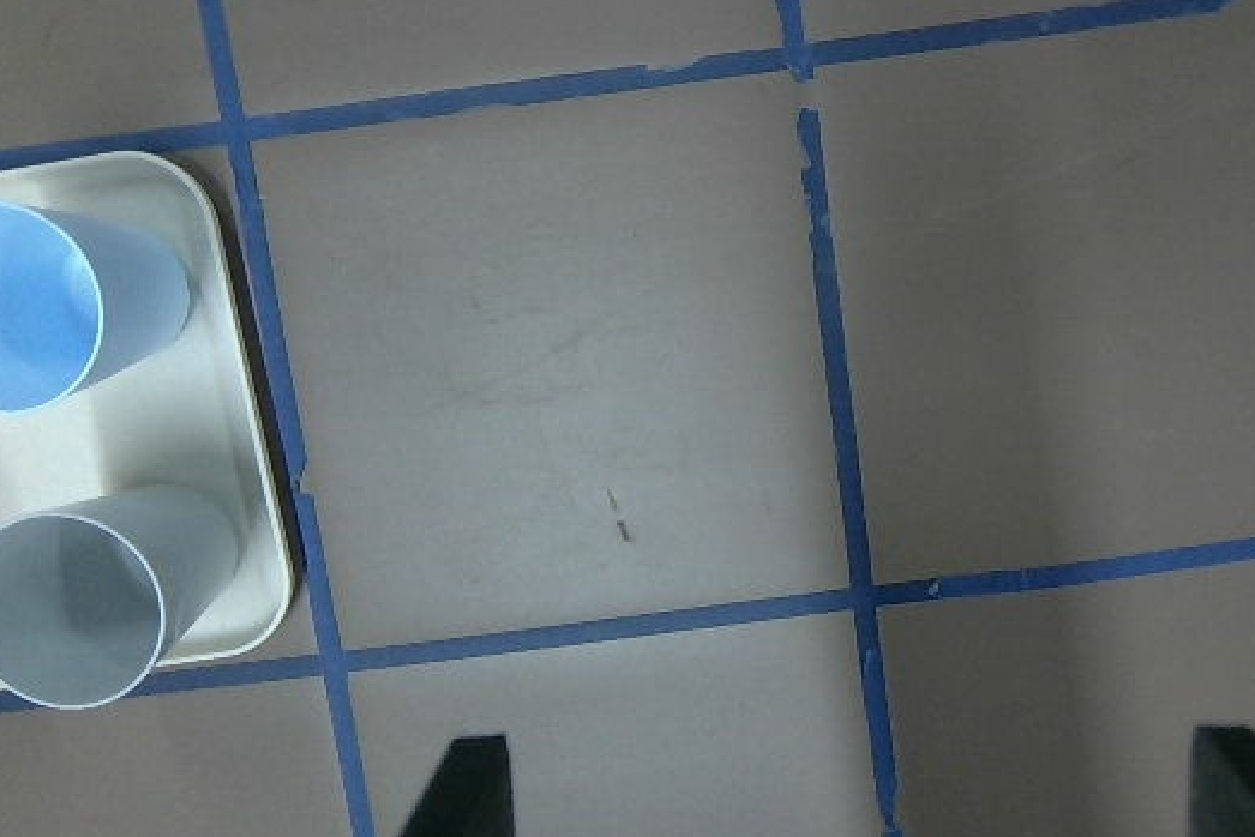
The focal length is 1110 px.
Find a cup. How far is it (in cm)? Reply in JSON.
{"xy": [97, 581], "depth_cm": 46.6}
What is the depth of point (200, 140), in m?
0.472
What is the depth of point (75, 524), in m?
0.462
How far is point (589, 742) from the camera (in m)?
0.510
